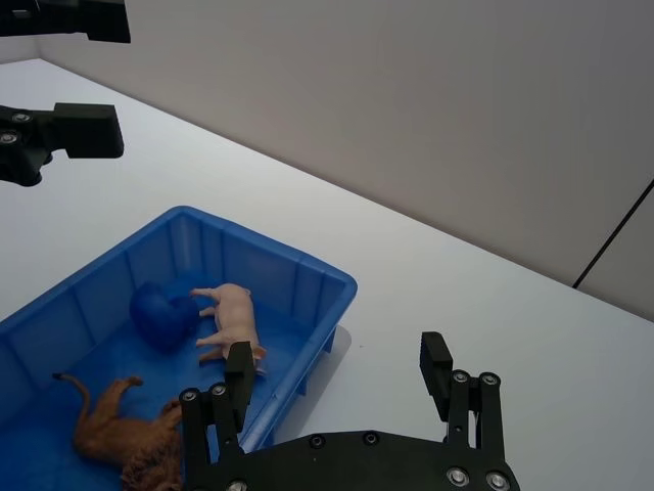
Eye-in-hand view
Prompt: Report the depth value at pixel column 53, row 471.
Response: In this image, the depth of pixel column 53, row 471 is roughly 25.0 cm.

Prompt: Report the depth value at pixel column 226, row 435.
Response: In this image, the depth of pixel column 226, row 435 is roughly 13.5 cm.

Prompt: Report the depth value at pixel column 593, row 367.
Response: In this image, the depth of pixel column 593, row 367 is roughly 36.7 cm.

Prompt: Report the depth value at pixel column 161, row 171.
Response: In this image, the depth of pixel column 161, row 171 is roughly 51.9 cm.

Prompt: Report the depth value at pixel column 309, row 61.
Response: In this image, the depth of pixel column 309, row 61 is roughly 48.5 cm.

